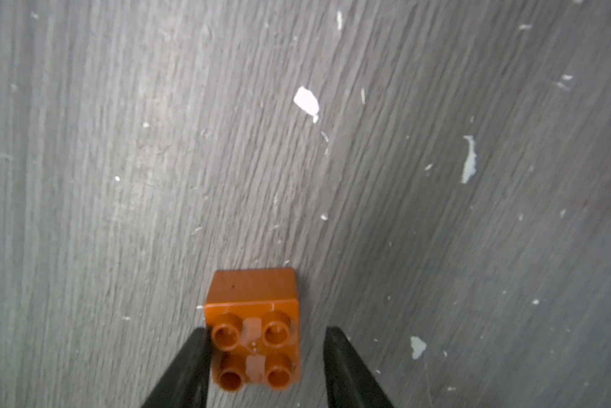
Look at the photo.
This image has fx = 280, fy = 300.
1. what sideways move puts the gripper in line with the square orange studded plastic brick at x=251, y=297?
9 mm to the left
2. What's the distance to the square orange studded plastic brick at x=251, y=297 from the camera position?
92 mm
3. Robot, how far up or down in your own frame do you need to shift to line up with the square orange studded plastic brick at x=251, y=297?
15 mm up
